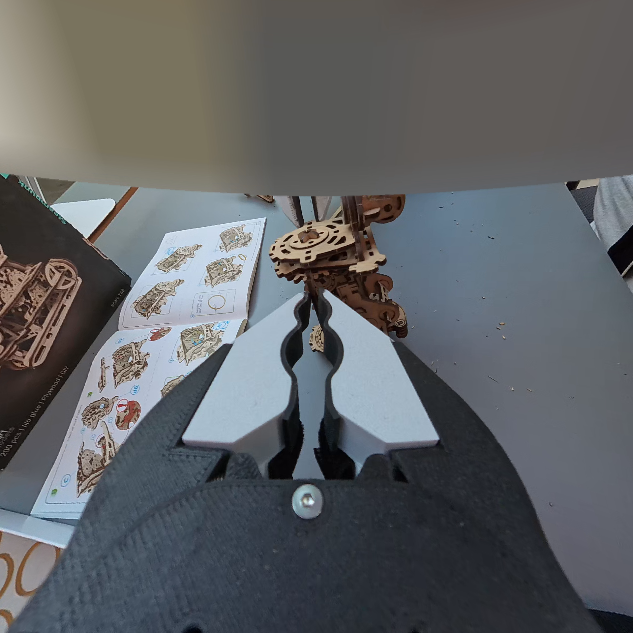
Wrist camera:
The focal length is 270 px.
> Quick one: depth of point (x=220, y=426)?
6.8 cm
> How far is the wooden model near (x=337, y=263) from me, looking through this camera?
14.3 cm
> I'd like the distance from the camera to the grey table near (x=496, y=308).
21.1 cm
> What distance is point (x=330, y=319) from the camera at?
10.8 cm
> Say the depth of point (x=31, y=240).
21.8 cm
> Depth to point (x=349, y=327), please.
10.4 cm
